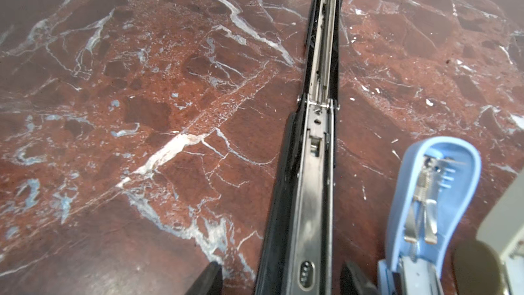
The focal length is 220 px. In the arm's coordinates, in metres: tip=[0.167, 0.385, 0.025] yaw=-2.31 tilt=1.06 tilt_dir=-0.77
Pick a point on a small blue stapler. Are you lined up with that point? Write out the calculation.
Small blue stapler: at (428, 202)
Where the gripper would land if lowered straight down: (274, 276)
Offset right in the image ≈ 0.071 m
Offset up in the image ≈ 0.026 m
Image right, in the arm's axes = (cos(yaw), sin(yaw)) = (cos(-2.31), sin(-2.31)) = (-0.674, -0.739)
Image up, in the arm's axes = (-sin(yaw), cos(yaw)) = (0.739, -0.674)
Move = offset right × image right + offset up × image up = 0.071 × (-0.674, -0.739) + 0.026 × (0.739, -0.674) = (-0.029, -0.070) m
Target = tip + move = (0.167, 0.385) + (-0.029, -0.070) = (0.138, 0.315) m
Length of the move = √((-0.029)² + (-0.070)²) = 0.076 m
Lined up (within 0.02 m)? 0.076 ≥ 0.02, so no
